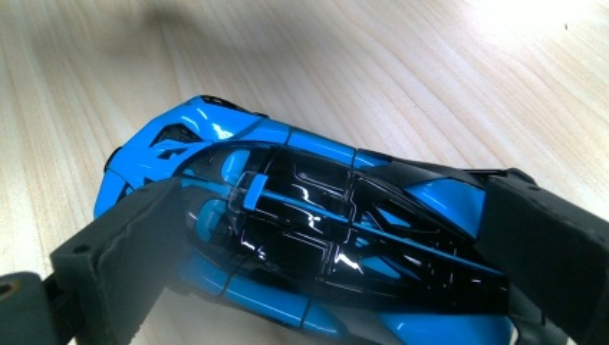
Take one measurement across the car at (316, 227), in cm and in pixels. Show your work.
True size ≈ 11.8 cm
Edge pixels: (104, 176), (500, 272)
Apparent size = sqrt((500 - 104)^2 + (272 - 176)^2) = 407 px
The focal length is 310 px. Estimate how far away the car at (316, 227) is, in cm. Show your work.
Depth = focal length * true size / apparent size = 310 * 11.8 / 407 = 9.0 cm
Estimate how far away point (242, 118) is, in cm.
11.2
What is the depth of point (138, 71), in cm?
15.5
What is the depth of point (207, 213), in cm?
9.2
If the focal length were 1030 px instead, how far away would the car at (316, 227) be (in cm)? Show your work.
Depth = focal length * true size / apparent size = 1030 * 11.8 / 407 = 29.9 cm
